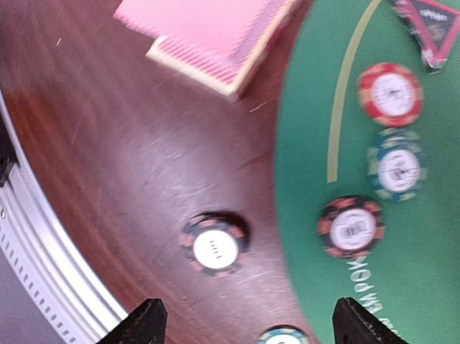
Question: Figure out whether the pink-backed playing card at <215, 26> lies left or right of the hand.
Answer: left

Question: wrist view, fingers at the pink-backed playing card at <215, 26>, up or down?
Answer: up

Question: Question for the scene: gripper goes 15 centimeters ahead in its facing direction — is the pink-backed playing card at <215, 26> still beyond it?
Answer: No.

